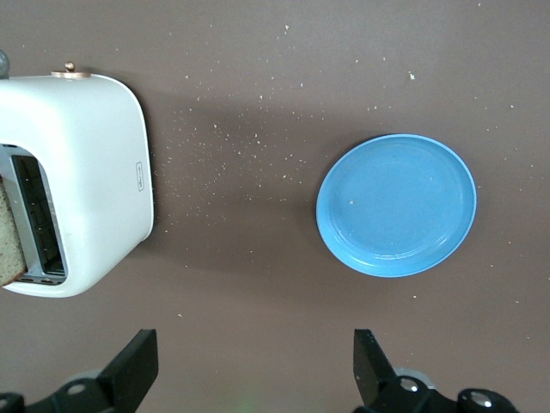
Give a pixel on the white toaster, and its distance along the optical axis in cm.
x=86, y=172, 31.8 centimetres
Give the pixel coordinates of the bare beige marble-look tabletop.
I don't see any bare beige marble-look tabletop in this image.
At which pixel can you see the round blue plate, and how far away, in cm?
x=396, y=204, 43.9 centimetres
